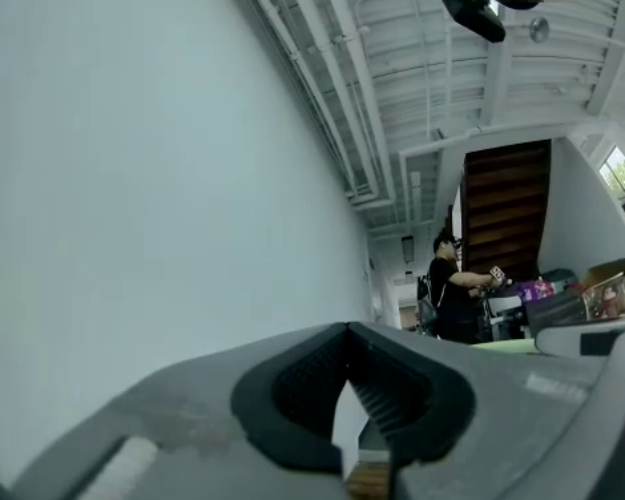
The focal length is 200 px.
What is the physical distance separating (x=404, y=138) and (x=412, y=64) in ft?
2.46

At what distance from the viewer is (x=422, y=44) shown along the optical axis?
85.7 centimetres

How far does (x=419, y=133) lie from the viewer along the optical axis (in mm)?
1597

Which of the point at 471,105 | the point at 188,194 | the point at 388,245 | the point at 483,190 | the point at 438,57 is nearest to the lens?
the point at 188,194

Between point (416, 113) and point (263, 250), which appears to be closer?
point (263, 250)

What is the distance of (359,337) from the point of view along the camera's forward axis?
98mm

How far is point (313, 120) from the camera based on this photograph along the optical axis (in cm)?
144.2

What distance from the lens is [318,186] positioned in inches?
52.97

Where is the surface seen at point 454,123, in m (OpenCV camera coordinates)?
(1.382, -1.229, 1.427)

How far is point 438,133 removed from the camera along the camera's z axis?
156.1cm

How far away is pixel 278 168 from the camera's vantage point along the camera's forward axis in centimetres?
87.8

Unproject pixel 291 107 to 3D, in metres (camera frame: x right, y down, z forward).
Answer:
(-0.160, -0.924, 1.115)

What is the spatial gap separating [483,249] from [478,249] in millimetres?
82

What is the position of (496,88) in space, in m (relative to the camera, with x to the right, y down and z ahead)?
(1.475, -1.277, 0.886)

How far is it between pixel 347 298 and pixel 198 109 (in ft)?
4.71

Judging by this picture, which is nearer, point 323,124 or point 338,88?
point 338,88

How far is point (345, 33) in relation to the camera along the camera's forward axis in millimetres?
715

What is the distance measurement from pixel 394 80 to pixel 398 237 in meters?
2.48

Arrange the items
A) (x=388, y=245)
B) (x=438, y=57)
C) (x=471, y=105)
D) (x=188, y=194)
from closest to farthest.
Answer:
1. (x=188, y=194)
2. (x=438, y=57)
3. (x=471, y=105)
4. (x=388, y=245)

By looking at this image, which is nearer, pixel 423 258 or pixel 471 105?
pixel 471 105

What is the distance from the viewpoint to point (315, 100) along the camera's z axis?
4.171 feet

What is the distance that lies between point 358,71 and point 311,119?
58.7cm

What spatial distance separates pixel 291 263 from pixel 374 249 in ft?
8.51
